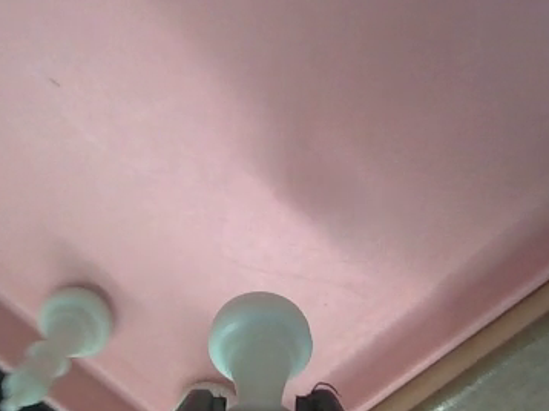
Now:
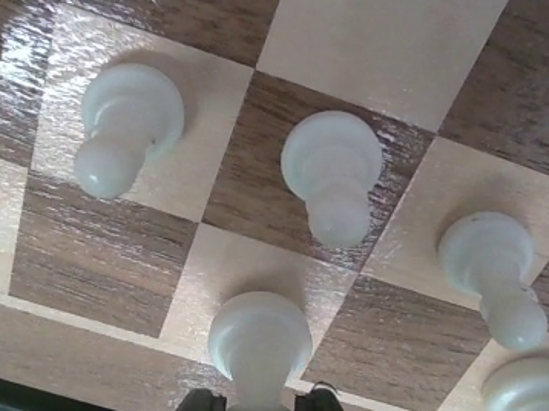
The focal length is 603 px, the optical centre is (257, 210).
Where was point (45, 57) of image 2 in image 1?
out of view
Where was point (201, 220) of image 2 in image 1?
out of view
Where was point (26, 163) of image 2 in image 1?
out of view
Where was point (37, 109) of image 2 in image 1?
out of view
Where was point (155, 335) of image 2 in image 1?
out of view
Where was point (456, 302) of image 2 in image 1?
out of view
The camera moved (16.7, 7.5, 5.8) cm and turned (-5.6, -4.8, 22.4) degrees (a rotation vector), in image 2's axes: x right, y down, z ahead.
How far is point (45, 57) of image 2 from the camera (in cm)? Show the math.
Match in image 1: out of view, so can't triangulate
Estimated depth ~ 9.3 cm
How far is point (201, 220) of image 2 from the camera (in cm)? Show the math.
Match in image 1: out of view, so can't triangulate
Estimated depth ~ 10.7 cm
